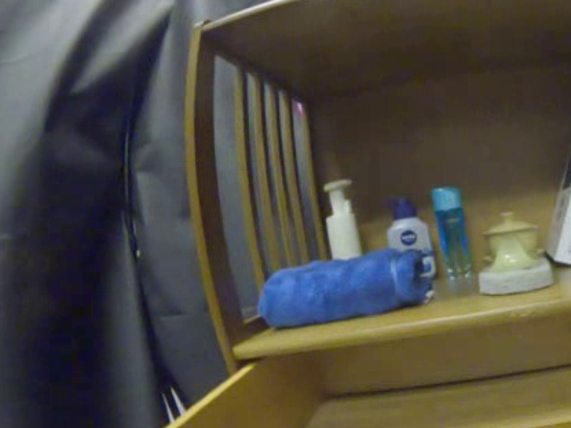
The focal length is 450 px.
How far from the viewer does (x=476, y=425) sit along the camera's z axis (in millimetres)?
331

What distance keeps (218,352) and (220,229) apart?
0.435m

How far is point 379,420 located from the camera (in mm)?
414

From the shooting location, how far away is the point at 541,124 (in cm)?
63.2

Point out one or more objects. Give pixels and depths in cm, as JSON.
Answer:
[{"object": "drawer", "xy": [526, 413], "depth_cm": 32.1}, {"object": "white pump bottle", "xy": [341, 220], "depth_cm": 66.2}, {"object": "pale lidded jar", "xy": [512, 256], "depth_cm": 39.2}, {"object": "rolled blue towel", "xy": [344, 288], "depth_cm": 43.4}]

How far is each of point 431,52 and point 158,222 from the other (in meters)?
0.576

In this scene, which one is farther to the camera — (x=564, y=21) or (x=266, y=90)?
(x=266, y=90)

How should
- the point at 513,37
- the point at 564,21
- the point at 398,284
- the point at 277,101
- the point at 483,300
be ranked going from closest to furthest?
the point at 483,300, the point at 398,284, the point at 564,21, the point at 513,37, the point at 277,101

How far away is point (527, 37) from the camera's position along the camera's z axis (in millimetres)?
534

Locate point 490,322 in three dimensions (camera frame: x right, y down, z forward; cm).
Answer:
(16.3, 10.1, 32.5)

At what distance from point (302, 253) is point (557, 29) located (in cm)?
50.1

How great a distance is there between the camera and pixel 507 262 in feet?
1.282

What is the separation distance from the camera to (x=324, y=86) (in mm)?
708

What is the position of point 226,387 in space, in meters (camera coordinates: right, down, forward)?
(-0.061, 0.155, 0.356)

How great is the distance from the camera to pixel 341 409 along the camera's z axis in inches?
18.67

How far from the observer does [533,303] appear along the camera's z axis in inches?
12.58

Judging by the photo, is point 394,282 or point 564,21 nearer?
point 394,282

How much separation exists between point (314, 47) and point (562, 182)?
43.5cm
